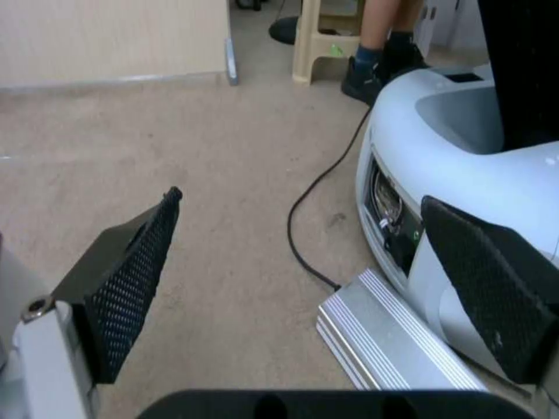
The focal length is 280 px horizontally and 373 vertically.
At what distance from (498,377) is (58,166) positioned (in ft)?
3.45

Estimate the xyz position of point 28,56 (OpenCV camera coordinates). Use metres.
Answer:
(-0.954, -0.436, 1.056)

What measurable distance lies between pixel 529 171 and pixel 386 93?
0.28 m

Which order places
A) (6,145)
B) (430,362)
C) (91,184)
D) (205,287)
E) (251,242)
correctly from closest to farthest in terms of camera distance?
(430,362) → (205,287) → (251,242) → (91,184) → (6,145)

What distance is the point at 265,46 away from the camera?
5.122 ft

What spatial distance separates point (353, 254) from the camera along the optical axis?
0.60m

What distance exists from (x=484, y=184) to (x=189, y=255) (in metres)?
0.52

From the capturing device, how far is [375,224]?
1.813 ft

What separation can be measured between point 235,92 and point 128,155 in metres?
0.47

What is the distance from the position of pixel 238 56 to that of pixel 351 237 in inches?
42.46

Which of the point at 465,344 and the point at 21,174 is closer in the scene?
the point at 465,344

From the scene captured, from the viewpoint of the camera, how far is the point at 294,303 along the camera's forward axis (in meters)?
0.52

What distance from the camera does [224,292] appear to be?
533 millimetres

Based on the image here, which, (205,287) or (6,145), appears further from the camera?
(6,145)

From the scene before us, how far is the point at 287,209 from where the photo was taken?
69.3cm

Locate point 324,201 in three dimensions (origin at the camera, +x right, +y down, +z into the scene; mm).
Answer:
(106, -17, 713)

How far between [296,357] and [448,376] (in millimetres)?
216

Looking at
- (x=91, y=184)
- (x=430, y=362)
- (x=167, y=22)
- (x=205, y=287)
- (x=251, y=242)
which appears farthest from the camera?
(x=167, y=22)

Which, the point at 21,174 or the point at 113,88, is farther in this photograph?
the point at 113,88

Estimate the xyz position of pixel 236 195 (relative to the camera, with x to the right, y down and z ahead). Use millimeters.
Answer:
(-115, -28, 722)

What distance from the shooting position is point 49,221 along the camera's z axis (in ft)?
2.12

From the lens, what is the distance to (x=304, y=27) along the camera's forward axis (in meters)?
1.13

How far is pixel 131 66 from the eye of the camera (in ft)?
3.80
